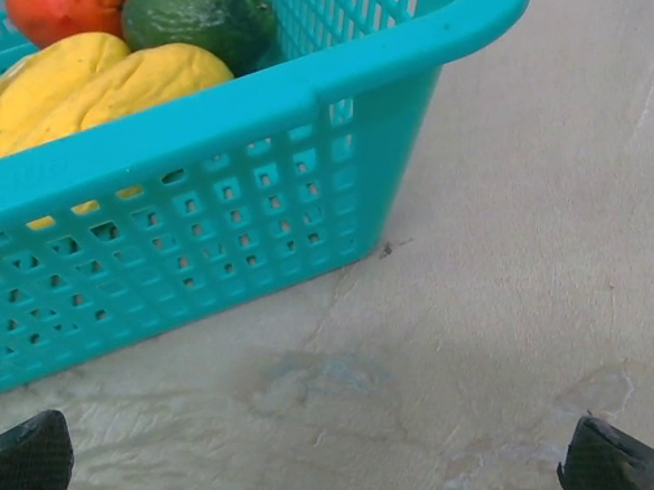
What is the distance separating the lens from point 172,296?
0.168 metres

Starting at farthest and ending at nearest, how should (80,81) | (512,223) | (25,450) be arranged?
(80,81) > (512,223) > (25,450)

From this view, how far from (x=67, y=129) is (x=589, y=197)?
21.1 centimetres

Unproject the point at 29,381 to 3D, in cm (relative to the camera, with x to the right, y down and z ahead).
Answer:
(-10.8, 4.9, 18.1)

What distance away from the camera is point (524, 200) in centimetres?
21.3

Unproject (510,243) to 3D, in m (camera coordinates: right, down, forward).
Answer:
(0.071, -0.001, 0.200)

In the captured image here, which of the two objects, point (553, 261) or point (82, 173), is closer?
point (82, 173)

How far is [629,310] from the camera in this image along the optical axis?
174mm

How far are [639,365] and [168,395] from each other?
0.509ft

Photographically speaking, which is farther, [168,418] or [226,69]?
[226,69]

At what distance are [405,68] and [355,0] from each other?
0.343ft

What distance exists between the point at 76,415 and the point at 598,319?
7.23 inches

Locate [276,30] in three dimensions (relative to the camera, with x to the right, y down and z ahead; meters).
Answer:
(-0.027, -0.114, 0.278)

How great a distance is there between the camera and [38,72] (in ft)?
0.800

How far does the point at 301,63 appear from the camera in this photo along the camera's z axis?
102mm

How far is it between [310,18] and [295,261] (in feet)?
0.406

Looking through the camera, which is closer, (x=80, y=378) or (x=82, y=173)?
(x=82, y=173)

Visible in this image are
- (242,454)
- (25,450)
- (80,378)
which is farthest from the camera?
(80,378)

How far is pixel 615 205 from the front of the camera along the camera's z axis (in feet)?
0.673

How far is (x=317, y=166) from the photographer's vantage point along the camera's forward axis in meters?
0.137

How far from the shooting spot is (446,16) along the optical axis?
0.107 meters

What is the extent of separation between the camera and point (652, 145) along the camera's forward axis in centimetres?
22.4

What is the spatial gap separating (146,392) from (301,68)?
0.129 m
